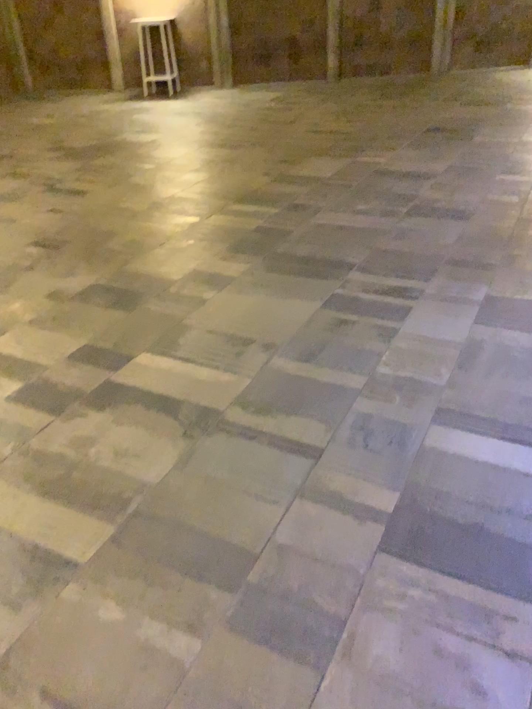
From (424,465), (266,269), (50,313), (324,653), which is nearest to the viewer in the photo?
(324,653)

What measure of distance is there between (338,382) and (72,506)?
1170 mm

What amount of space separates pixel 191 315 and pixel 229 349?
43 centimetres

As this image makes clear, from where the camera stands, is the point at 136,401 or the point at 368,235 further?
the point at 368,235

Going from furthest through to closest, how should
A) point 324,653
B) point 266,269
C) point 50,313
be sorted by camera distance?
point 266,269 → point 50,313 → point 324,653

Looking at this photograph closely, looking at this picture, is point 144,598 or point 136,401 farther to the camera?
point 136,401

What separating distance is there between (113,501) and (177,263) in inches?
83.2

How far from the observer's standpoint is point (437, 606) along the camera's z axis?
1565 mm

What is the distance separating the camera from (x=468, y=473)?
1998mm

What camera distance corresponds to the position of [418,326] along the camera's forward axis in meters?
2.91

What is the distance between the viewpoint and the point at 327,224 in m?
4.29

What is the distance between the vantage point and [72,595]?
1.64 meters

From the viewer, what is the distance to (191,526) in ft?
6.06

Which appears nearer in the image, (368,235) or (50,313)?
(50,313)

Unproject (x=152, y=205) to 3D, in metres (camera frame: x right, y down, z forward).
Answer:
(-0.94, -1.19, 4.93)

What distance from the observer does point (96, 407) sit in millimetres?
2428

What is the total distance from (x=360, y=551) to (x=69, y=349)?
177 centimetres

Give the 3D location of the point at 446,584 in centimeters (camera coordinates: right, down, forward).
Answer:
(50, 65, 162)

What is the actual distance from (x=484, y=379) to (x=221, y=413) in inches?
43.9

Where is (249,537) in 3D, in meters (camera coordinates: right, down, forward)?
(-0.05, 0.58, 1.80)

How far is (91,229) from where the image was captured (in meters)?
4.46

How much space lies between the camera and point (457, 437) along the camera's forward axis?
217 centimetres

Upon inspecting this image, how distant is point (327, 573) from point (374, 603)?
16 centimetres
